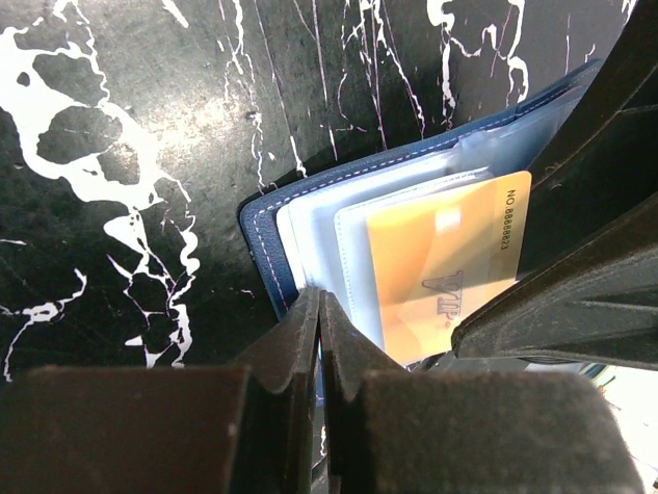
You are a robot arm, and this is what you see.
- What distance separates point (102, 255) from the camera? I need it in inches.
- Depth: 3.9 inches.
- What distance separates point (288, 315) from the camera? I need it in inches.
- Depth: 4.4 inches.
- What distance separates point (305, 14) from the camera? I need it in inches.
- Depth: 4.4 inches.
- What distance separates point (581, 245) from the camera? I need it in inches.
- Depth: 4.5 inches.
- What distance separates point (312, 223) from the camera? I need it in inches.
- Depth: 5.1 inches.
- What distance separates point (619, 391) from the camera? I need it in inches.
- Depth: 25.9 inches.
